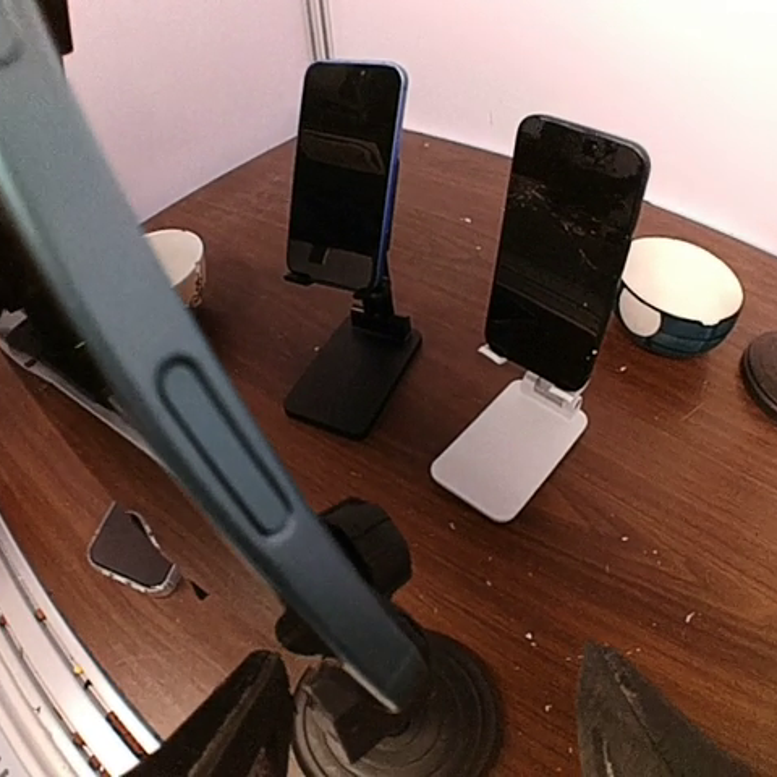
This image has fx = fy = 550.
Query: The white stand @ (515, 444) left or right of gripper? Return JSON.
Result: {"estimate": "right"}
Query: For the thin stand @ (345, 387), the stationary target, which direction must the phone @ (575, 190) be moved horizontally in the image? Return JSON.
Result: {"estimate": "left"}
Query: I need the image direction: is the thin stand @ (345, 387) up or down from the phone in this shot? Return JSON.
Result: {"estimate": "down"}
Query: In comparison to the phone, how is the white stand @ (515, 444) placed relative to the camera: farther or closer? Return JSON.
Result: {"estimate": "farther"}
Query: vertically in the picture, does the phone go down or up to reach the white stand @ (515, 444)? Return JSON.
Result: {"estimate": "down"}
